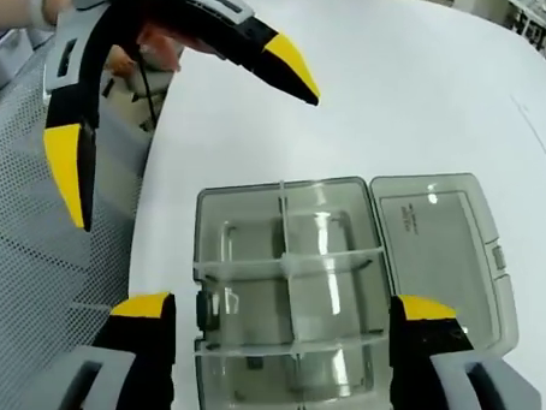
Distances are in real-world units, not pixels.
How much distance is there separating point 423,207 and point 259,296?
14.3 centimetres

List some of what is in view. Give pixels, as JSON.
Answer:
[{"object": "grey mesh chair", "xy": [31, 287]}]

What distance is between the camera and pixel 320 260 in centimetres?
14.5

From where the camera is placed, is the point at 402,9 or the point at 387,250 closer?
the point at 387,250

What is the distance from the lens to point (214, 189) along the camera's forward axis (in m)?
0.169

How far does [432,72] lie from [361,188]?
0.287m

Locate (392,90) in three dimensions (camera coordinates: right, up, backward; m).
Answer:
(0.151, 0.142, -0.272)

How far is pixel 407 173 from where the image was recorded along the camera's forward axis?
21.7cm

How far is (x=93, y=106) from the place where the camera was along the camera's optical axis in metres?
0.097

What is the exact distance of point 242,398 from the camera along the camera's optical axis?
0.473ft

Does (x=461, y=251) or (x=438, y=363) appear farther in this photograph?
(x=461, y=251)

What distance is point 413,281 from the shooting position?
0.150 meters

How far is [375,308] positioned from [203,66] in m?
0.357

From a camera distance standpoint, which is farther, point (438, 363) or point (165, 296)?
point (165, 296)

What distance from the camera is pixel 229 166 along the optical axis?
23.4 centimetres

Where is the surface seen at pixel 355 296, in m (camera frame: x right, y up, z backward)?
(0.060, -0.069, -0.174)

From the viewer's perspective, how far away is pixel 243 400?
0.470 feet

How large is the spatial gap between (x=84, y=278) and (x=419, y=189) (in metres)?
0.303
